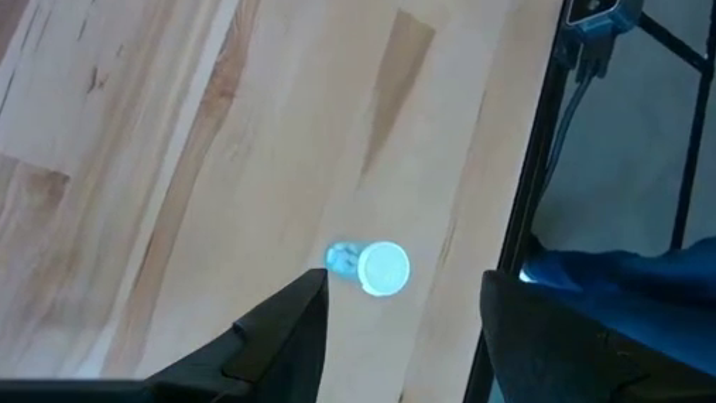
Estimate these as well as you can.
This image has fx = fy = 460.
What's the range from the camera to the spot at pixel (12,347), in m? Around 0.216 m
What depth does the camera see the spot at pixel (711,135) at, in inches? Around 69.4 in
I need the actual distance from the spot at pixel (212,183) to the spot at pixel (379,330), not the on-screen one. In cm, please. Around 13.7 cm
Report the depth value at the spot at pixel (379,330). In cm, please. Around 29.2 cm
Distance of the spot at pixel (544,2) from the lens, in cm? Around 35.7 cm
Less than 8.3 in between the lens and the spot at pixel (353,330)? No
